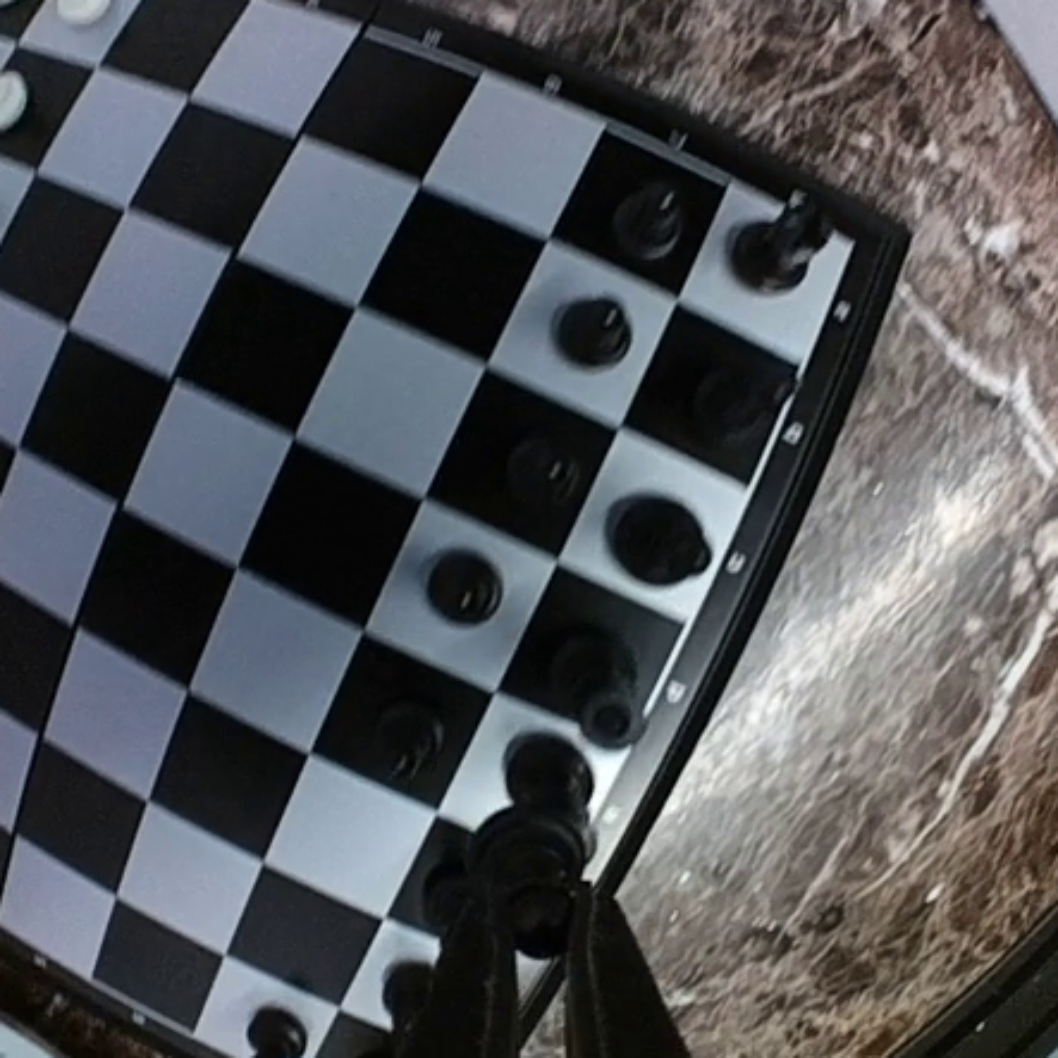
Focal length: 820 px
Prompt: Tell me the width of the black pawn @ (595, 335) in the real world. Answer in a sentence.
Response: It's about 1.6 cm across.

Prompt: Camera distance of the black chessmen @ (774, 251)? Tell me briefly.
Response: Depth: 17.0 cm.

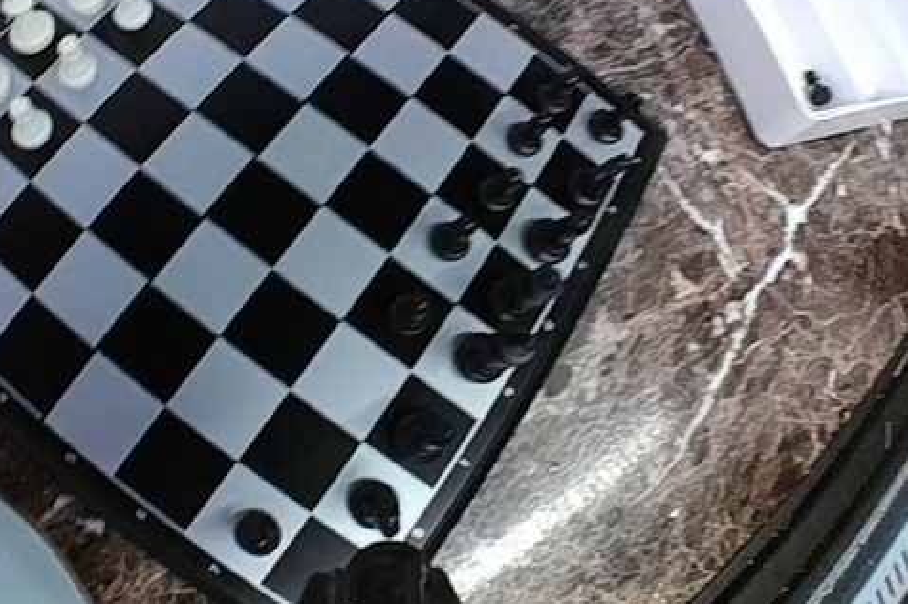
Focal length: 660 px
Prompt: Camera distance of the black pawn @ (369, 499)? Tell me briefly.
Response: Depth: 21.8 cm.

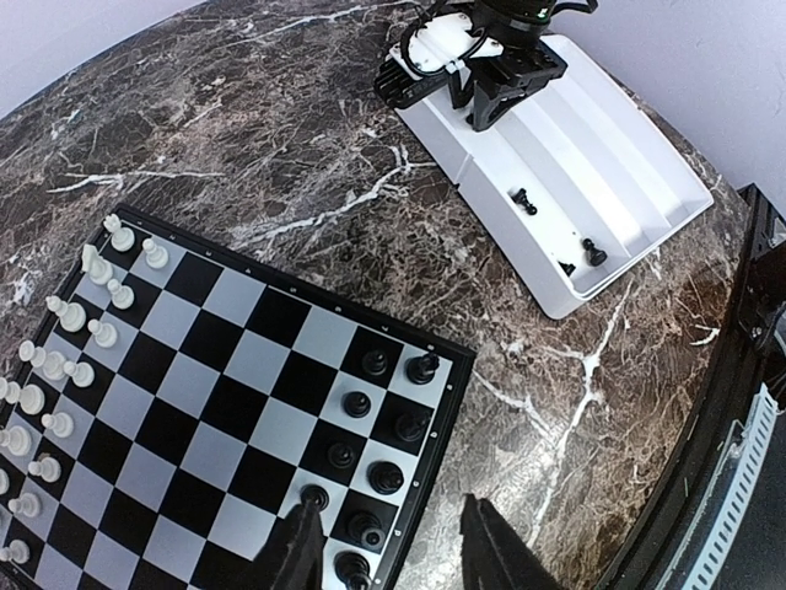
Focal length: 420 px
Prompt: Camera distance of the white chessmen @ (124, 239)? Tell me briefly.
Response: Depth: 25.3 cm.

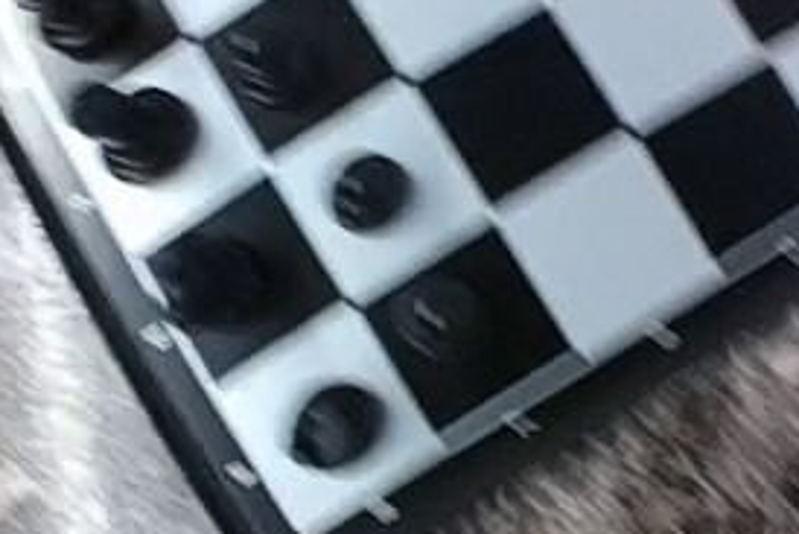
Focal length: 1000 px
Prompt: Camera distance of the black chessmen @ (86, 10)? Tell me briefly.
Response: Depth: 17.5 cm.

